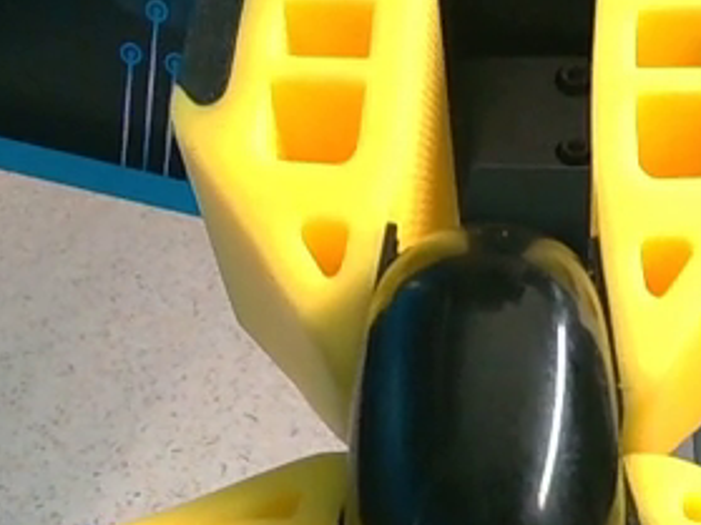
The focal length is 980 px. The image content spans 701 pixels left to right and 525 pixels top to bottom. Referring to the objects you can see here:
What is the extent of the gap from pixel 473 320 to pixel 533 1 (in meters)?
0.089

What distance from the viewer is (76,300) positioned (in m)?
0.636

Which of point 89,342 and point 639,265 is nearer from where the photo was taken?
point 639,265

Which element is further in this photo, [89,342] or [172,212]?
[172,212]

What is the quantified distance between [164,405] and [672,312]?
0.496 metres

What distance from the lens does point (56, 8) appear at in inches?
30.62

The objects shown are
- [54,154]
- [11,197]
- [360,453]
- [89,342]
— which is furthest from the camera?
[54,154]

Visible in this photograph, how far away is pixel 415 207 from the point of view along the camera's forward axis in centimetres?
10.3

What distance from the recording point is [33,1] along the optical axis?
78.0cm

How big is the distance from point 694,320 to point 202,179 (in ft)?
0.169

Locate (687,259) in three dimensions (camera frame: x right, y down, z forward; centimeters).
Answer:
(3.1, 0.0, 8.9)

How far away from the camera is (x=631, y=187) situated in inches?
3.56

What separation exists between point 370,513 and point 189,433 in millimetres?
486

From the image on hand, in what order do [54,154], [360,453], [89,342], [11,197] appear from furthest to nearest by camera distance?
[54,154] > [11,197] > [89,342] > [360,453]

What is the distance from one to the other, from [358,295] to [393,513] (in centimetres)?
3.0

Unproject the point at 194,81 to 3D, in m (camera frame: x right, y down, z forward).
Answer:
(-0.017, -0.020, 0.107)

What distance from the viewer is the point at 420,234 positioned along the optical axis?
10.7cm

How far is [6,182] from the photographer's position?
759 millimetres

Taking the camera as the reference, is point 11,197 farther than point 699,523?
Yes

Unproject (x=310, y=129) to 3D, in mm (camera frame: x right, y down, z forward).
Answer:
(-4, -15, 107)

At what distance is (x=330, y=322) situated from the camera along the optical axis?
92mm

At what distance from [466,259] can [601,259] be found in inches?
0.80

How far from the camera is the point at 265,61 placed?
0.106 meters
